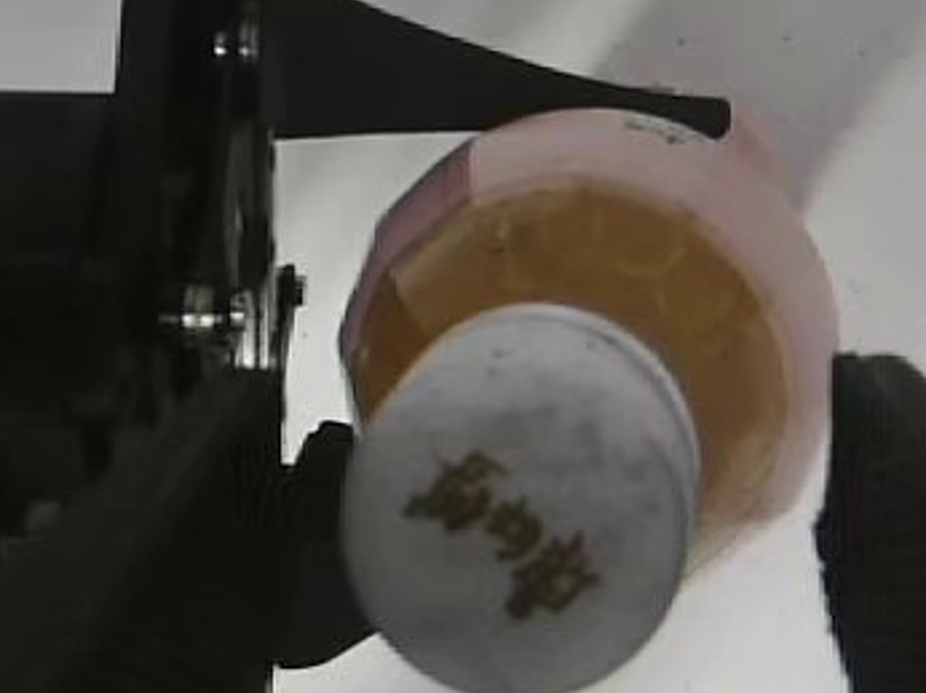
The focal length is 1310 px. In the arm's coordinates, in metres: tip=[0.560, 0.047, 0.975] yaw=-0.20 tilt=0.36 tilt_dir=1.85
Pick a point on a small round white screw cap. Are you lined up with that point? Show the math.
Small round white screw cap: at (520, 499)
Going straight down, the gripper lands at: (558, 456)
Offset right in the picture ≈ 0.000 m
Offset up in the picture ≈ 0.003 m
Picture right, in the arm's axes = (cos(yaw), sin(yaw)) = (cos(-0.20), sin(-0.20)) = (0.980, -0.199)
Picture up, in the arm's axes = (-sin(yaw), cos(yaw)) = (0.199, 0.980)
Move = offset right · picture right + offset up · picture up = 0.000 · (0.980, -0.199) + 0.003 · (0.199, 0.980) = (0.001, 0.003) m
New position = tip + move = (0.560, 0.047) + (0.001, 0.003) = (0.561, 0.050) m
Distance to move = √(0.001² + 0.003²) = 0.003 m
Lined up (within 0.02 m)? 0.003 < 0.02, so yes
